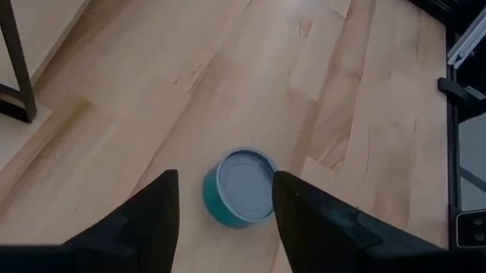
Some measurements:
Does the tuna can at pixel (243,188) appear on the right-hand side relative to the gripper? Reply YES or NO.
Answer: YES
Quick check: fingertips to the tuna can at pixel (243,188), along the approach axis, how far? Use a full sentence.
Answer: The fingertips would draw even with the tuna can at pixel (243,188) after a forward move of 0.145 metres.
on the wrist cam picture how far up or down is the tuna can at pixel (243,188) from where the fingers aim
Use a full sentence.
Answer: Relative to where the jaws point in the wrist view, the tuna can at pixel (243,188) is 0.084 metres down.
